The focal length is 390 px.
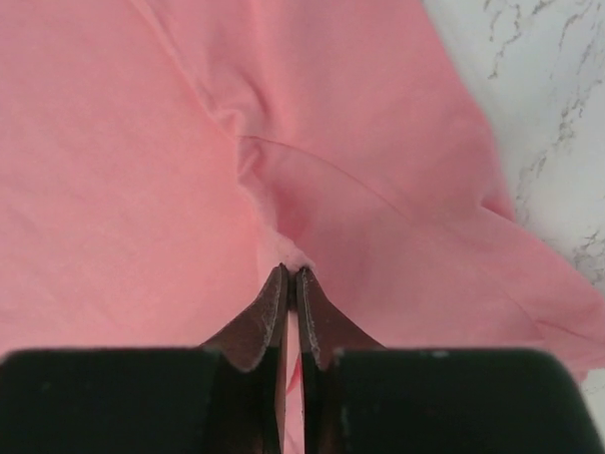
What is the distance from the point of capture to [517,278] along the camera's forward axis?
0.20 meters

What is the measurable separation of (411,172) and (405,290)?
63 millimetres

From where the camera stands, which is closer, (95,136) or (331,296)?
(95,136)

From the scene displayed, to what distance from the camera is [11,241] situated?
19.3 centimetres

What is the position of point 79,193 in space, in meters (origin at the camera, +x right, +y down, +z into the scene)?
(-0.108, -0.016, 0.187)

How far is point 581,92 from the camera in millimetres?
185

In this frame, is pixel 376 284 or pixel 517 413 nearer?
pixel 517 413

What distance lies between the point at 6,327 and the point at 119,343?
0.06 metres

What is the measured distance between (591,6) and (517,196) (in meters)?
0.09

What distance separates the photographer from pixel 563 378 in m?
0.03

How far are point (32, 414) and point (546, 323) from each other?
9.22 inches

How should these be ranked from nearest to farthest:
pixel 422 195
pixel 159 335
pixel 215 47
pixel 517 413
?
pixel 517 413 < pixel 215 47 < pixel 422 195 < pixel 159 335

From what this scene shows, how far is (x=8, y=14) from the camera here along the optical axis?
163mm

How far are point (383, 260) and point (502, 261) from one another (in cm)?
6.0

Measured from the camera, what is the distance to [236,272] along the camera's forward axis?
0.20 m

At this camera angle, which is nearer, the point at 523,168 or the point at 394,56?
the point at 394,56

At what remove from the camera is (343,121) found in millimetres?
177

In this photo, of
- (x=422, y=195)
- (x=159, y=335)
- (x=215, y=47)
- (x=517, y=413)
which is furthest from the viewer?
(x=159, y=335)

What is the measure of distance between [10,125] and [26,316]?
0.328ft

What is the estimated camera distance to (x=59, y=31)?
166 millimetres

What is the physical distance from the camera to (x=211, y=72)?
0.17 meters

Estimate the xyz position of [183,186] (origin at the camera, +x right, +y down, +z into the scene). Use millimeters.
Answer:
(-58, -19, 189)

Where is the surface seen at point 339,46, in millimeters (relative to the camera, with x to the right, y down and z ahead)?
(16, -78, 168)
